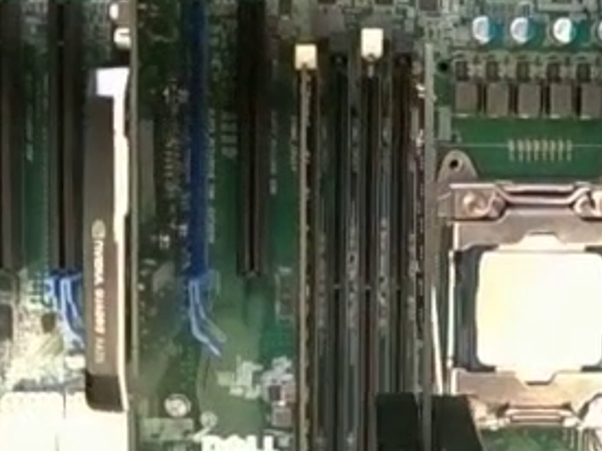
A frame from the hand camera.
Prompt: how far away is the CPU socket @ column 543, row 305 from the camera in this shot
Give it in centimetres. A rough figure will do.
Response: Estimated at 28 cm.

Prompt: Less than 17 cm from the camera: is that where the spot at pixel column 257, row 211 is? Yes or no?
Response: no

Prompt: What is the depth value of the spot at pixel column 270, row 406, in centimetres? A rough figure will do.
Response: Roughly 30 cm from the viewpoint.

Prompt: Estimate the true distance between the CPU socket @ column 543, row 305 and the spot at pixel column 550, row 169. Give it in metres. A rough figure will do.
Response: I get 0.05 m.

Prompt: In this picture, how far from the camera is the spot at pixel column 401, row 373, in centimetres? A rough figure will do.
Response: I'd estimate 29 cm.

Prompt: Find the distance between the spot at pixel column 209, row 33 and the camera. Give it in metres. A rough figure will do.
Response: I'd say 0.28 m.

